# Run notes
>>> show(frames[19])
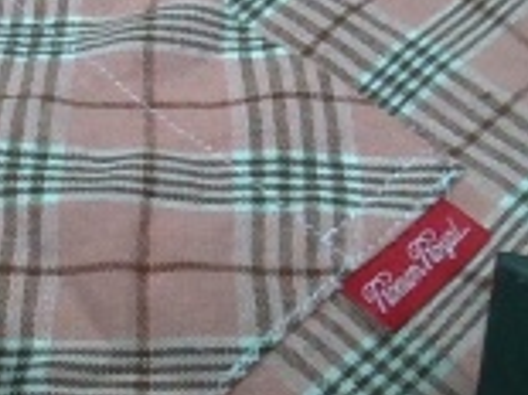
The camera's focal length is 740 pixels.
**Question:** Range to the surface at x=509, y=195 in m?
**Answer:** 0.123 m.

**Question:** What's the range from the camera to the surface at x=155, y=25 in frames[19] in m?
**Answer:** 0.133 m.

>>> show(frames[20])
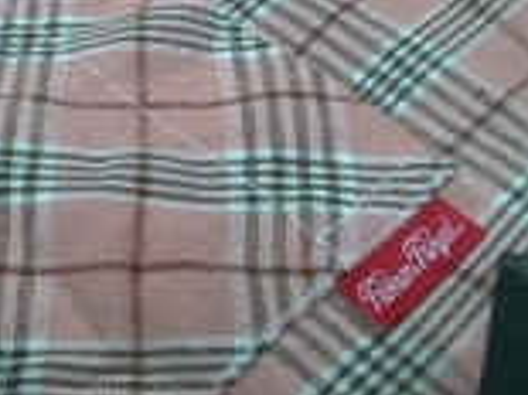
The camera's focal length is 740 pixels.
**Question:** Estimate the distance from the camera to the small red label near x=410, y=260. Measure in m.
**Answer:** 0.114 m.

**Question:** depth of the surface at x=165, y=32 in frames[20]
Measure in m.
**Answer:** 0.132 m.

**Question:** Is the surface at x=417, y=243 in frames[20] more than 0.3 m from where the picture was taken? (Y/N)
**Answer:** N.

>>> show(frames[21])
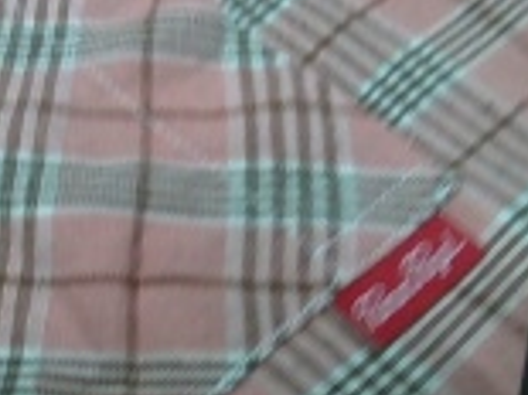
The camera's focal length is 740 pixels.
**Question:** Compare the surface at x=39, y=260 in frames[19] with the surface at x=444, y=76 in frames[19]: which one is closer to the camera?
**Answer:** The surface at x=39, y=260 in frames[19].

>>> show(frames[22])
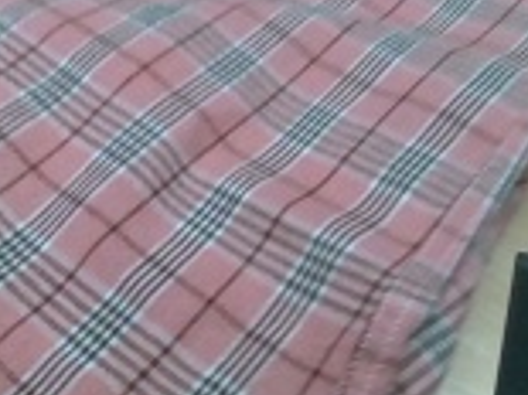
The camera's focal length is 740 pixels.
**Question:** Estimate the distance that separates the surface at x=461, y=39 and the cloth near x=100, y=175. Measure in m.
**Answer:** 0.144 m.

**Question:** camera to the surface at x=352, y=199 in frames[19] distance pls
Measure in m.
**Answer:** 0.118 m.

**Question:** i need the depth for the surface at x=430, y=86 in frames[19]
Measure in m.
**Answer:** 0.133 m.

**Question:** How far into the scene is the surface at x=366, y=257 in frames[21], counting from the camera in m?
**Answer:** 0.115 m.

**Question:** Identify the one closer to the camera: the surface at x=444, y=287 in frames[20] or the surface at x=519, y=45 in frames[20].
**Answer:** The surface at x=444, y=287 in frames[20].

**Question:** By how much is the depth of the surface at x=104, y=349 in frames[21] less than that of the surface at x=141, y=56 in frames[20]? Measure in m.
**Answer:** 0.027 m.

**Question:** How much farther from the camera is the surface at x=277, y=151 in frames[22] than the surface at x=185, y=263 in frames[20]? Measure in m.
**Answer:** 0.119 m.

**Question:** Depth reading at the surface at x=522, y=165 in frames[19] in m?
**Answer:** 0.127 m.

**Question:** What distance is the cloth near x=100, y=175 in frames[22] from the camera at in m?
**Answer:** 0.203 m.

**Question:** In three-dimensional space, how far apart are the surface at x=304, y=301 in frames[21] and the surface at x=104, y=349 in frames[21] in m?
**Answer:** 0.030 m.

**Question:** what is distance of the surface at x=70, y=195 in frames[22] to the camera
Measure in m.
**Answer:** 0.198 m.

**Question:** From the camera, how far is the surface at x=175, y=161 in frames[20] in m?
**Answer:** 0.116 m.

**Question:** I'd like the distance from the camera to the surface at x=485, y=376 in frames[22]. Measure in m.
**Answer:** 0.205 m.

